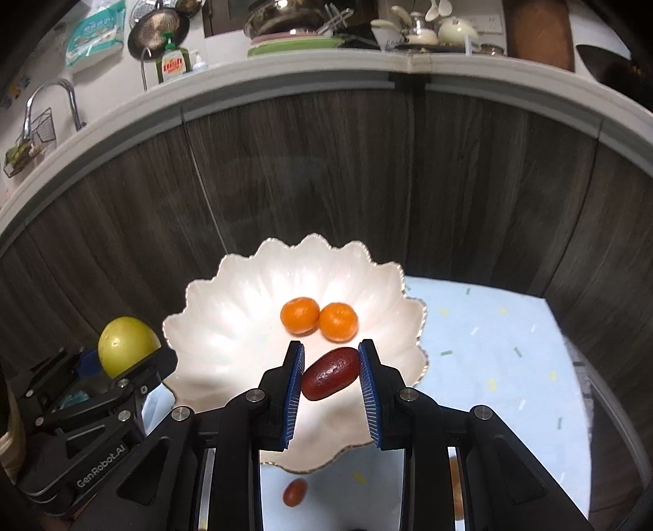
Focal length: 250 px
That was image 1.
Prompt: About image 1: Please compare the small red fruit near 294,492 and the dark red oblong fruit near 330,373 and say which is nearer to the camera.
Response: The dark red oblong fruit is nearer.

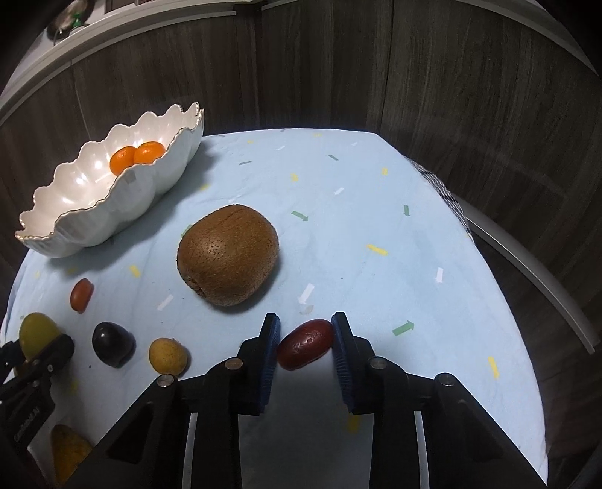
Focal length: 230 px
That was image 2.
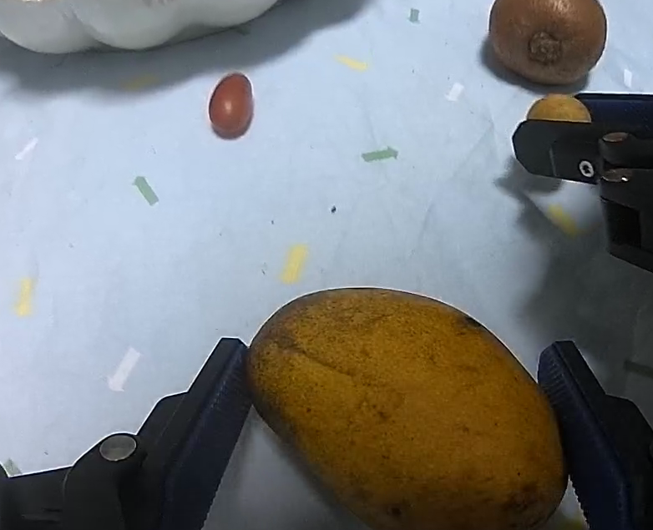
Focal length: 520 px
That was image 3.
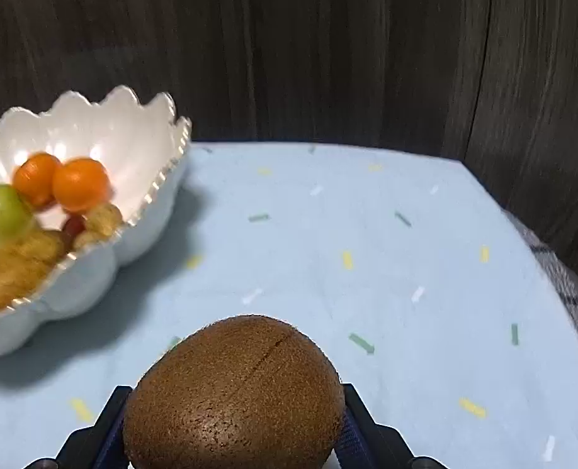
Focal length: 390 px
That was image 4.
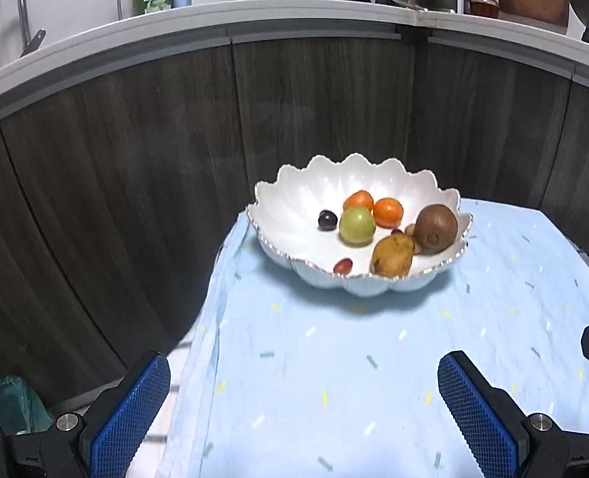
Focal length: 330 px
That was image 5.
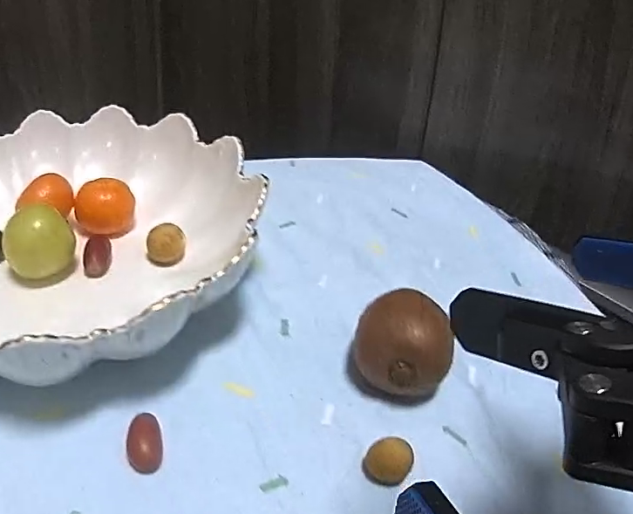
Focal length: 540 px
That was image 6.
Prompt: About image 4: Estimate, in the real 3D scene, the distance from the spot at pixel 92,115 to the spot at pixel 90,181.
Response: Roughly 0.097m in a straight line.

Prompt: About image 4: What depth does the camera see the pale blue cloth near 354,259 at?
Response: Estimated at 0.238m.

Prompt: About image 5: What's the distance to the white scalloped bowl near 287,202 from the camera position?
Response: Its depth is about 0.474m.

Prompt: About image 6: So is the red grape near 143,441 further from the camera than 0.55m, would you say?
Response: No.

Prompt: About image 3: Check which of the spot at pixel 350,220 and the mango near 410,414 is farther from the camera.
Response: It's the spot at pixel 350,220.

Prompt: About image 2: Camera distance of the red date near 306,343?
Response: 0.106m.

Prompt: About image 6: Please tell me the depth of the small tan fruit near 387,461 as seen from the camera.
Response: About 0.236m from the camera.

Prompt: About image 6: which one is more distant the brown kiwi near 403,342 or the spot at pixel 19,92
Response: The more distant is the spot at pixel 19,92.

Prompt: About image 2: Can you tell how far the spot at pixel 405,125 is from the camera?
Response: Approximately 0.291m.

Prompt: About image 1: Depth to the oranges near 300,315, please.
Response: The depth is 0.279m.

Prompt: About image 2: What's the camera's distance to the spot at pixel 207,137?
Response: Around 0.308m.

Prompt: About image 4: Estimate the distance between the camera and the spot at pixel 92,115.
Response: The spot at pixel 92,115 sits about 0.307m away.

